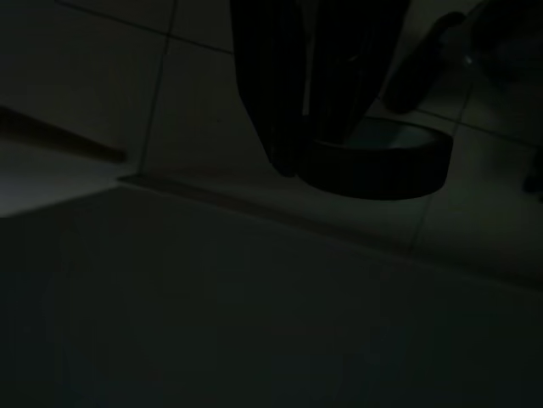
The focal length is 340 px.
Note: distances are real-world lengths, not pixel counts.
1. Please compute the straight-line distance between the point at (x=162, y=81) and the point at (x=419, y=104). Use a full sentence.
The point at (x=162, y=81) and the point at (x=419, y=104) are 526mm apart.
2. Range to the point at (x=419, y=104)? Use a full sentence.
In this image, the depth of the point at (x=419, y=104) is roughly 677mm.
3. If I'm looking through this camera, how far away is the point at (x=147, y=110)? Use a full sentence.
From the lens, the point at (x=147, y=110) is about 672mm away.
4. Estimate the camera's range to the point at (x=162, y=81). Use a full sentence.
Measured from the camera, the point at (x=162, y=81) is 687mm away.
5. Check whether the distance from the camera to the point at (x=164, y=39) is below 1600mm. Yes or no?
yes
